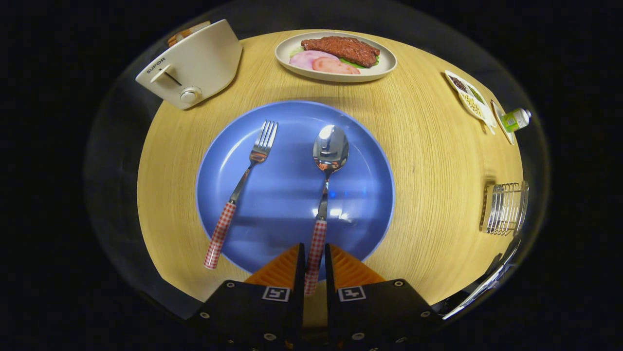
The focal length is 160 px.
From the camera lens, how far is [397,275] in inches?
6.25

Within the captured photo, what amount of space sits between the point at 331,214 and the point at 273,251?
3.21 inches

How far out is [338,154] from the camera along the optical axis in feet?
0.521

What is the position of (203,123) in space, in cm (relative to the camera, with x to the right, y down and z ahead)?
(-17.3, -10.3, 18.6)

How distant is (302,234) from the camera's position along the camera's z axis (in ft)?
0.526

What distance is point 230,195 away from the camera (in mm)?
166

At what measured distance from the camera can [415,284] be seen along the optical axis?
0.507 ft

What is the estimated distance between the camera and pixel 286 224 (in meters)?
0.163

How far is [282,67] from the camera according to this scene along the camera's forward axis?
0.632 feet

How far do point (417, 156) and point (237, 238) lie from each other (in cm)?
25.1

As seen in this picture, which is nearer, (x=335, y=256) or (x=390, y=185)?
(x=335, y=256)

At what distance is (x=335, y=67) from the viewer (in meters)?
0.173

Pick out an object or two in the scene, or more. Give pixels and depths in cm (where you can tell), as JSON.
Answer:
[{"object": "small bottle", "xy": [516, 118]}, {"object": "white toaster", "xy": [194, 66]}, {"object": "blue plate", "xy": [360, 161], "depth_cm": 16.2}, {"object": "wire cutlery holder", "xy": [504, 208]}, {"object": "spoon", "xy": [327, 165], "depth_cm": 16.0}, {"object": "fork", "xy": [260, 150], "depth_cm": 16.6}]

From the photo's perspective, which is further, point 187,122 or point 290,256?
point 187,122

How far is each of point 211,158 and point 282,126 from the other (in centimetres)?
9.2

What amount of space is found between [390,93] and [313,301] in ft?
1.169

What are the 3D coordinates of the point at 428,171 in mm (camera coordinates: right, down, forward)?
(146, -15, 170)

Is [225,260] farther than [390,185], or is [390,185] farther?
[225,260]
